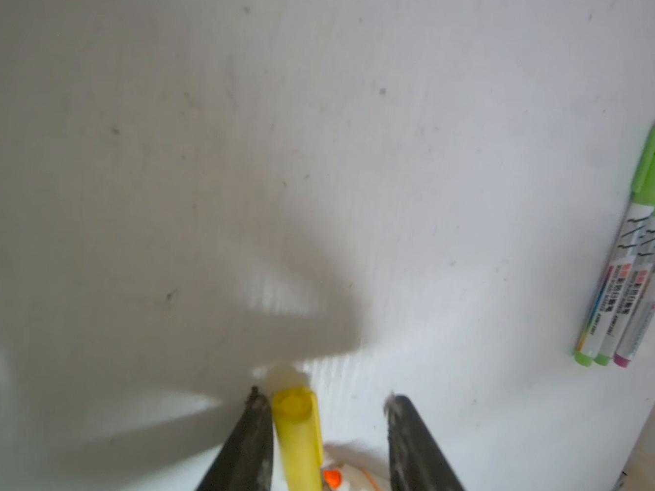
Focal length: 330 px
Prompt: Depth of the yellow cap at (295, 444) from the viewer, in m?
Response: 0.099m

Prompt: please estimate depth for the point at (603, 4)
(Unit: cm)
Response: 11.3cm

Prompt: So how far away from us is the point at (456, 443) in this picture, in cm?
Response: 17.0cm

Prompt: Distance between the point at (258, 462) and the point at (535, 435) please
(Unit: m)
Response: 0.231m

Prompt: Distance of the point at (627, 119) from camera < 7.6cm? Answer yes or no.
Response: no

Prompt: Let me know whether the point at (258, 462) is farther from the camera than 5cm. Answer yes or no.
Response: yes

